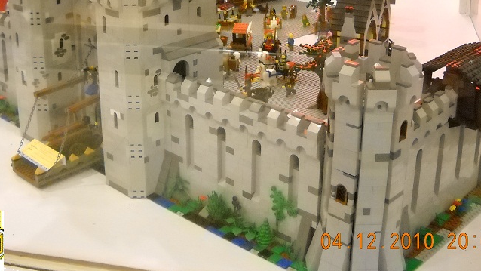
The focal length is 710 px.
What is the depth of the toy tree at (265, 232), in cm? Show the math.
Edge pixels: (265, 219), (265, 248)
True span ≈ 3.8 cm
Apparent span = 248 - 219 = 29 px
Depth = focal length × true span / apparent span = 710 × 3.8 / 29 = 93.0 cm
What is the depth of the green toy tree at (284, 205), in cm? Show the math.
Edge pixels: (271, 187), (279, 226)
True span ≈ 5.2 cm
Apparent span = √((279 - 271)² + (226 - 187)²) = 40 px
Depth = focal length × true span / apparent span = 710 × 5.2 / 40 = 92.3 cm
